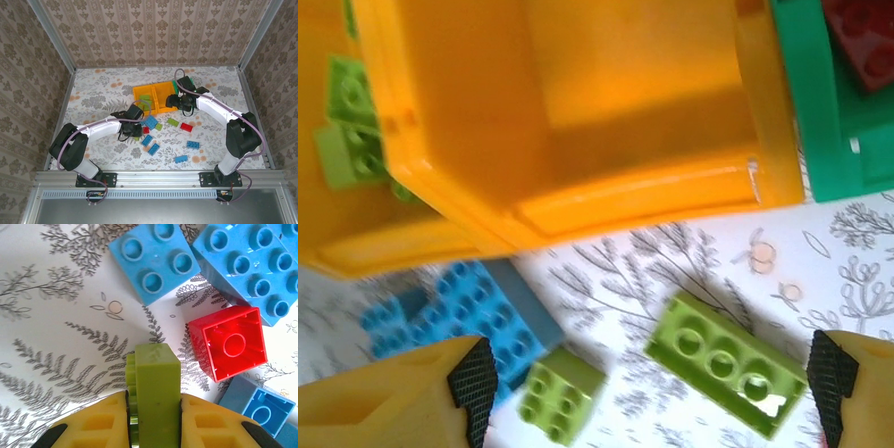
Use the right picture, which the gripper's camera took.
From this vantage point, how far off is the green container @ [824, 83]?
10.9 centimeters.
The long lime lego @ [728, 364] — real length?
6.3 centimeters.
